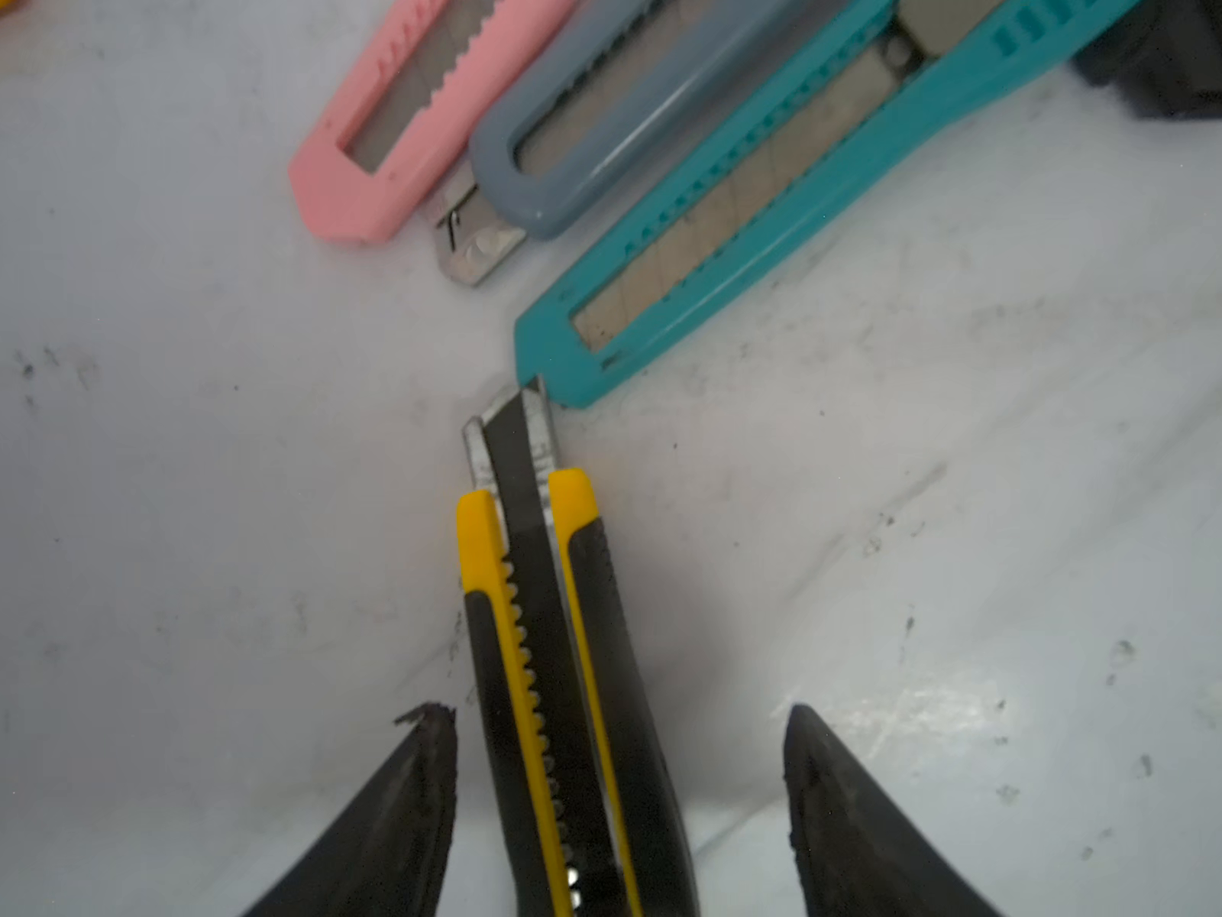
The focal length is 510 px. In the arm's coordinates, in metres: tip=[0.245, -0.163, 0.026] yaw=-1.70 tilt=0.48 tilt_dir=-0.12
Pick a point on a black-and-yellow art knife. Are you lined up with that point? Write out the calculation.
Black-and-yellow art knife: pixel (555, 674)
Spot straight below the gripper: (623, 733)
Offset right in the picture ≈ -0.013 m
Offset up in the picture ≈ 0.008 m
Picture right, in the arm's axes = (cos(yaw), sin(yaw)) = (cos(-1.70), sin(-1.70)) = (-0.129, -0.992)
Picture up, in the arm's axes = (-sin(yaw), cos(yaw)) = (0.992, -0.129)
Move = offset right × picture right + offset up × picture up = -0.013 × (-0.129, -0.992) + 0.008 × (0.992, -0.129) = (0.010, 0.012) m
Target = tip + move = (0.245, -0.163) + (0.010, 0.012) = (0.255, -0.151) m
Length of the move = √(0.010² + 0.012²) = 0.016 m
Lined up (within 0.02 m)? 0.016 < 0.02, so yes
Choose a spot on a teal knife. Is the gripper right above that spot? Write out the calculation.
Teal knife: pixel (771, 207)
Spot straight below the gripper: (623, 733)
Offset right in the picture ≈ 0.030 m
Offset up in the picture ≈ 0.095 m
Picture right, in the arm's axes = (cos(yaw), sin(yaw)) = (cos(-1.70), sin(-1.70)) = (-0.129, -0.992)
Picture up, in the arm's axes = (-sin(yaw), cos(yaw)) = (0.992, -0.129)
Move = offset right × picture right + offset up × picture up = 0.030 × (-0.129, -0.992) + 0.095 × (0.992, -0.129) = (0.090, -0.042) m
Target = tip + move = (0.245, -0.163) + (0.090, -0.042) = (0.335, -0.205) m
Length of the move = √(0.090² + (-0.042)²) = 0.099 m
Lined up (within 0.02 m)? 0.099 ≥ 0.02, so no
